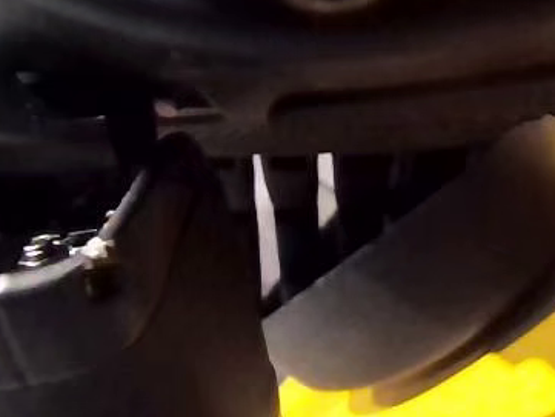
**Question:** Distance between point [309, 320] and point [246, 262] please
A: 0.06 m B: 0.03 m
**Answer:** A

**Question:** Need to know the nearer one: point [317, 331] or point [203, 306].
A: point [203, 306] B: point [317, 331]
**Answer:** A

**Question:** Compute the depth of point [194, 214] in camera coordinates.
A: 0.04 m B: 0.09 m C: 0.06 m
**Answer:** C

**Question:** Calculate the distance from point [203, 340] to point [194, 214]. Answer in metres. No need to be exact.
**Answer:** 0.02 m

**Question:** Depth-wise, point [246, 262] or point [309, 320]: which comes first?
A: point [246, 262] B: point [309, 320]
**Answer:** A

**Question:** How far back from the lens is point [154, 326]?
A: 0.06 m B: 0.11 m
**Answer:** A

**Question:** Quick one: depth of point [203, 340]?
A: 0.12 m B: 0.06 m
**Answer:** B

